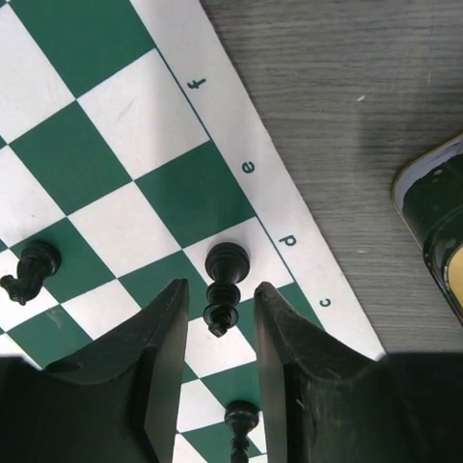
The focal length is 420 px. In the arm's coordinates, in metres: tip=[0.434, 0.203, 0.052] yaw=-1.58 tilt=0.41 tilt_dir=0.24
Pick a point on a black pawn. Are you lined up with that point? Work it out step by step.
Black pawn: at (227, 259)
Spot straight below the gripper: (227, 244)
Error right in the image ≈ 0.000 m
Error up in the image ≈ -0.004 m
Image right, in the arm's axes = (cos(yaw), sin(yaw)) = (cos(-1.58), sin(-1.58)) = (-0.009, -1.000)
Image up, in the arm's axes = (-sin(yaw), cos(yaw)) = (1.000, -0.009)
Move = error right × image right + error up × image up = 0.000 × (-0.009, -1.000) + (-0.004) × (1.000, -0.009) = (-0.004, 0.000) m
Goal = tip + move = (0.434, 0.203) + (-0.004, 0.000) = (0.430, 0.203) m
Distance to move = √((-0.004)² + 0.000²) = 0.004 m
Lined up (within 0.02 m)? 0.004 < 0.02, so yes
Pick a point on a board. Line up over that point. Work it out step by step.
Board: at (48, 121)
Spot straight below the gripper: (227, 244)
Error right in the image ≈ -0.070 m
Error up in the image ≈ 0.051 m
Image right, in the arm's axes = (cos(yaw), sin(yaw)) = (cos(-1.58), sin(-1.58)) = (-0.009, -1.000)
Image up, in the arm's axes = (-sin(yaw), cos(yaw)) = (1.000, -0.009)
Move = error right × image right + error up × image up = -0.070 × (-0.009, -1.000) + 0.051 × (1.000, -0.009) = (0.052, 0.070) m
Goal = tip + move = (0.434, 0.203) + (0.052, 0.070) = (0.486, 0.273) m
Distance to move = √(0.052² + 0.070²) = 0.087 m
Lined up before the move (within 0.02 m)? 0.087 ≥ 0.02, so no
